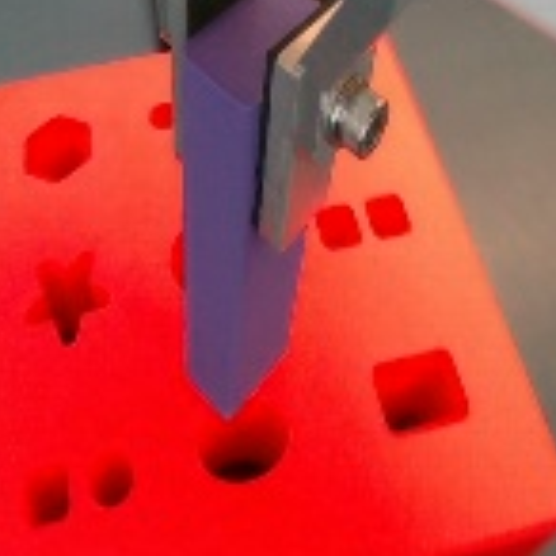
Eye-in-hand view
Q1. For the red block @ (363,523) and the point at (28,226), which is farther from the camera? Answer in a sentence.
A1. The point at (28,226) is deeper.

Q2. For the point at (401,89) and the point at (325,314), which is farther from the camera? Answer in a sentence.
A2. The point at (401,89) is deeper.

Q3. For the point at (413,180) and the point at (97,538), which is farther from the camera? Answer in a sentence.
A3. The point at (413,180) is deeper.

